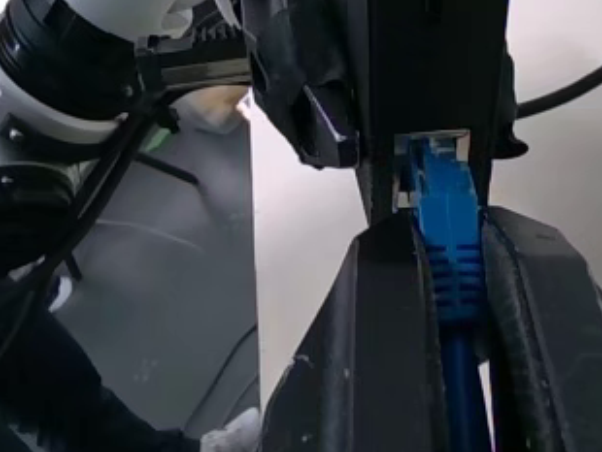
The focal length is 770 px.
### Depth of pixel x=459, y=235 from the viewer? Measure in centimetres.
8.8 cm

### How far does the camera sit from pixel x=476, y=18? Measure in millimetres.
101 mm

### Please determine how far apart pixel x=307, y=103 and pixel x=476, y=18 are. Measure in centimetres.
3.5 cm

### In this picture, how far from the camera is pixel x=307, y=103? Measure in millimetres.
126 mm

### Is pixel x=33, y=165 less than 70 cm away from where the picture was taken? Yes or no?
Yes

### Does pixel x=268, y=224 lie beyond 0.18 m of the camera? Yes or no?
Yes

